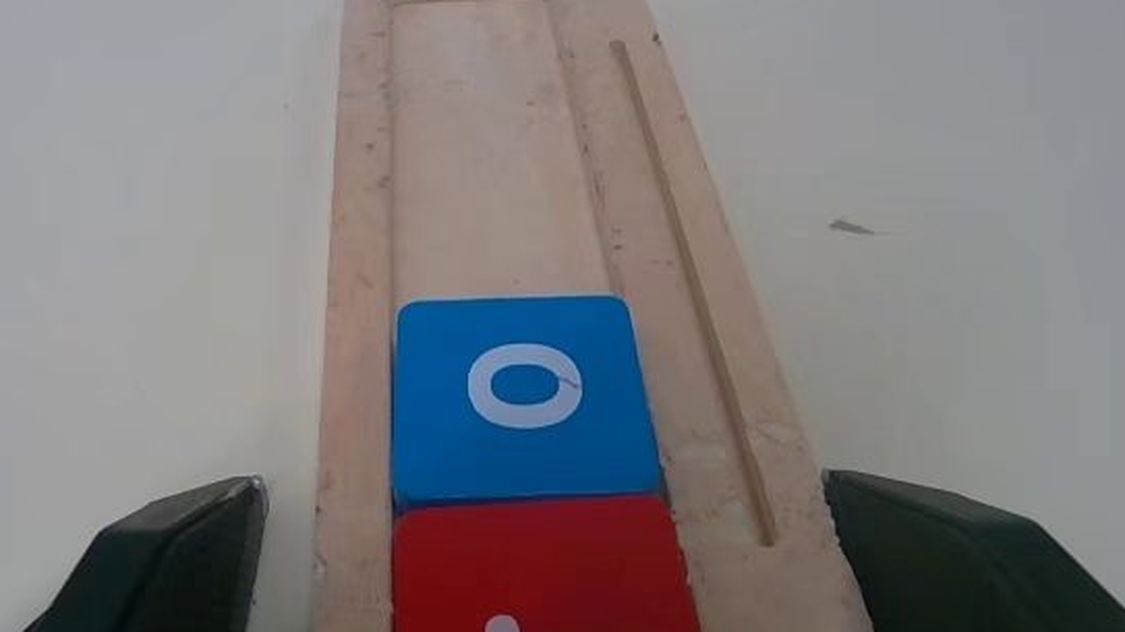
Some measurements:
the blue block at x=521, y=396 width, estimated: 2.9 cm.
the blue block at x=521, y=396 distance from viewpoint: 9.5 cm.
